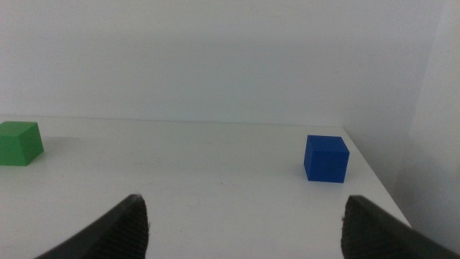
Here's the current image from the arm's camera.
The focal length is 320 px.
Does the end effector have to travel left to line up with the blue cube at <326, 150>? No.
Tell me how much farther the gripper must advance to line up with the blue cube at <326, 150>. The blue cube at <326, 150>: 327 millimetres.
